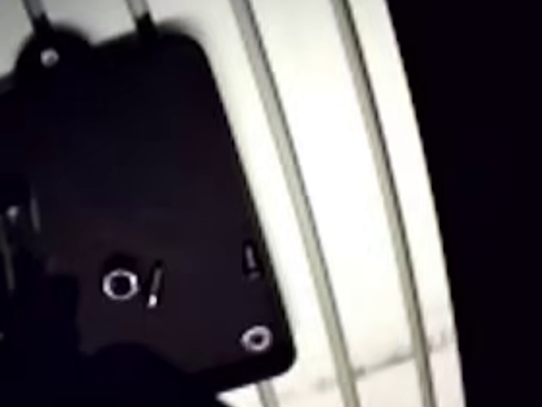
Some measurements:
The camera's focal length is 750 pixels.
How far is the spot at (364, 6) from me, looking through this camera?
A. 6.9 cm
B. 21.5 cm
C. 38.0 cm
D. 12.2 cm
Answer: C
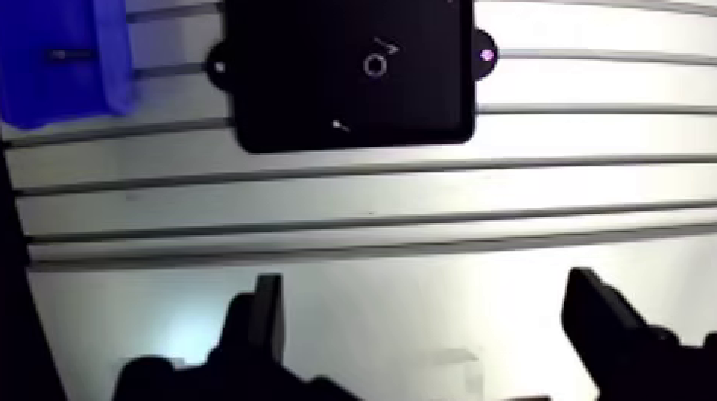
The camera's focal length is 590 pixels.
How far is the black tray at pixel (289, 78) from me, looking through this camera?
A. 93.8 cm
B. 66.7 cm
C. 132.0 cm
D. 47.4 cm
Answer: D
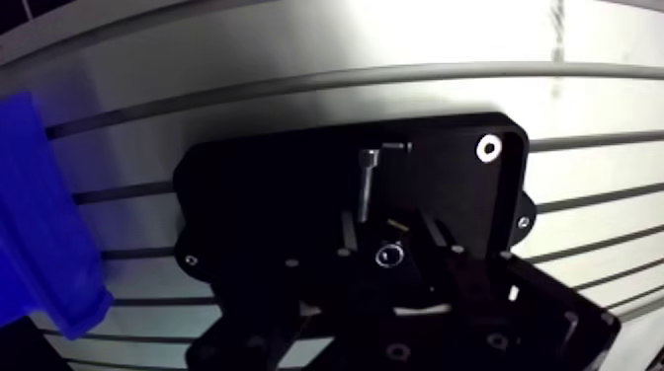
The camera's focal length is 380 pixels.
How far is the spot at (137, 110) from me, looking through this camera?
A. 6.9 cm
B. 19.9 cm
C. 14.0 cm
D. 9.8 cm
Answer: B
